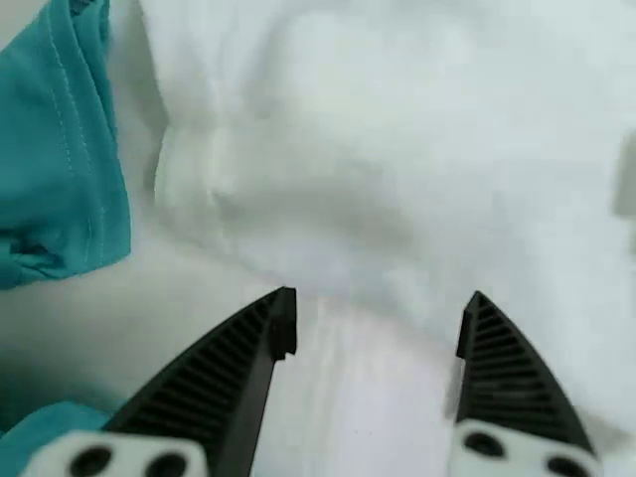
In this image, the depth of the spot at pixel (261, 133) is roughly 6 inches.
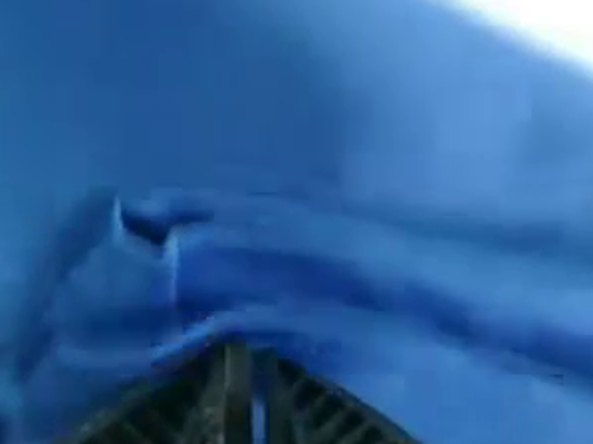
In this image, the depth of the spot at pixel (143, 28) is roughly 5 inches.
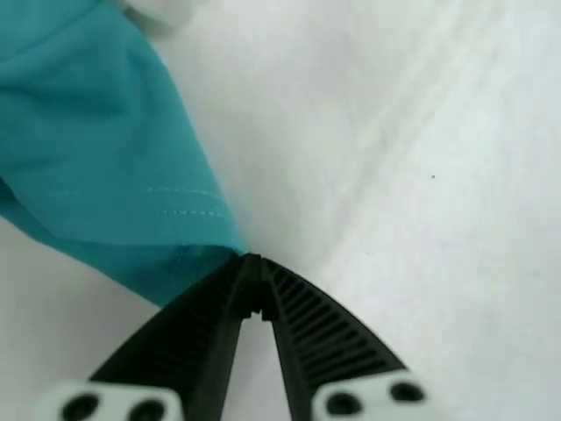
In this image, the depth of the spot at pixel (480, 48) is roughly 4 inches.
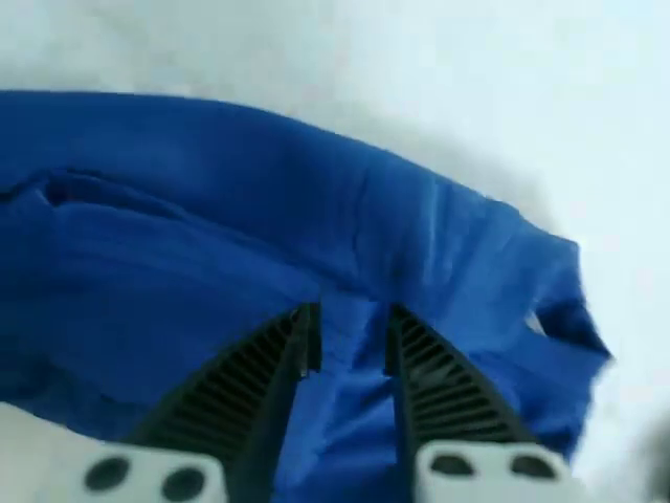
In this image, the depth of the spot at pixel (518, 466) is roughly 3 inches.
